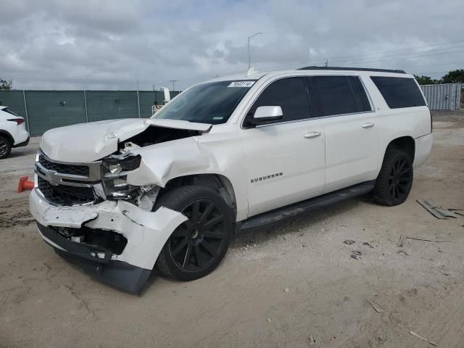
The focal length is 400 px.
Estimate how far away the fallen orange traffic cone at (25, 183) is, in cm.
710.2
